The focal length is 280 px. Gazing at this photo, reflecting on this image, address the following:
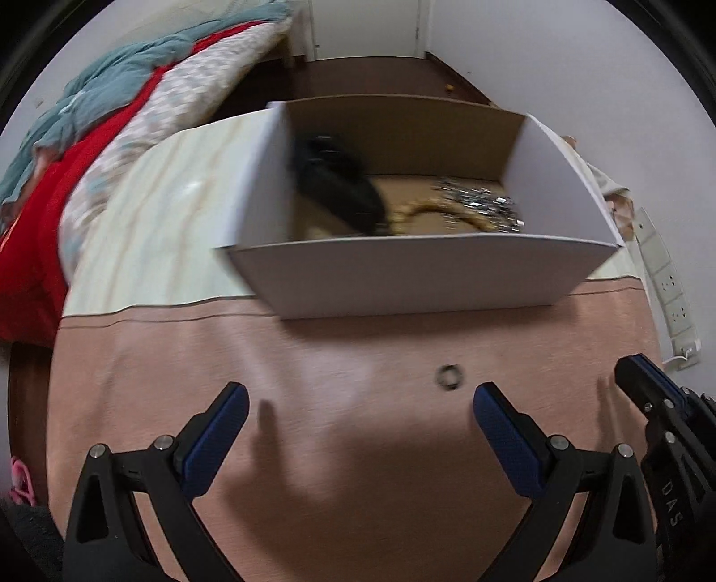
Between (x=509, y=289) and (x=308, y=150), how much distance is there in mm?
132

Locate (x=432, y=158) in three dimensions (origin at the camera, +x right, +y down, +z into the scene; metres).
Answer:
(0.053, -0.107, 0.176)

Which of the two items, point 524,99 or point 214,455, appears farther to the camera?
point 524,99

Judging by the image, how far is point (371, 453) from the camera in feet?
0.387

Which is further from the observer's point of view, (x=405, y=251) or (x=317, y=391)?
(x=317, y=391)

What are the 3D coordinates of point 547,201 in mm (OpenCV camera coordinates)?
(121, -67, 139)

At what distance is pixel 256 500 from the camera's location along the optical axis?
4.16 inches

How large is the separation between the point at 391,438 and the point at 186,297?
0.149m

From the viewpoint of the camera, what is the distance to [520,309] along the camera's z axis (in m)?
0.147

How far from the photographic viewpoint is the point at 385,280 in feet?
0.357

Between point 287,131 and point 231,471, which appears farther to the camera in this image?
point 287,131

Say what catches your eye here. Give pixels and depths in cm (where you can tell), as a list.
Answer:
- red blanket (36, 206)
- white cardboard box (425, 273): 10.5 cm
- small dark ring (450, 375)

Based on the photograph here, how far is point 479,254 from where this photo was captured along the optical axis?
93 millimetres

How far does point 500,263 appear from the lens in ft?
0.326

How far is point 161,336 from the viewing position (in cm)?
14.2

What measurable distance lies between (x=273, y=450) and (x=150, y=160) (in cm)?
35.6

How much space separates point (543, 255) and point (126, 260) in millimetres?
284

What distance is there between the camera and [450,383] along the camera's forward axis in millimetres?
131
